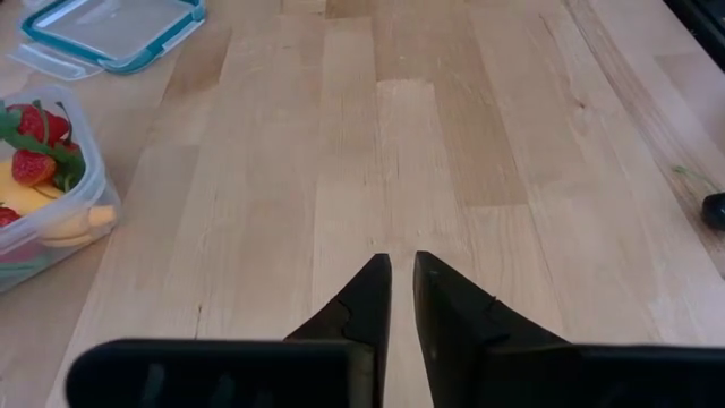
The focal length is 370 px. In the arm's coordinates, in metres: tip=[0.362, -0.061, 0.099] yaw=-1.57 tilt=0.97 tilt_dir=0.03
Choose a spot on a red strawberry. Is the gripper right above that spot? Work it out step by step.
Red strawberry: at (34, 164)
Spot straight below the gripper: (395, 357)
Error right in the picture ≈ -0.221 m
Error up in the picture ≈ 0.106 m
Picture right, in the arm's axes = (cos(yaw), sin(yaw)) = (cos(-1.57), sin(-1.57)) = (0.001, -1.000)
Picture up, in the arm's axes = (-sin(yaw), cos(yaw)) = (1.000, 0.001)
Move = error right * picture right + error up * picture up = -0.221 * (0.001, -1.000) + 0.106 * (1.000, 0.001) = (0.106, 0.221) m
Goal = tip + move = (0.362, -0.061) + (0.106, 0.221) = (0.468, 0.160) m
Length of the move = sqrt(0.106^2 + 0.221^2) = 0.245 m
Lined up (within 0.02 m)? 0.245 >= 0.02, so no
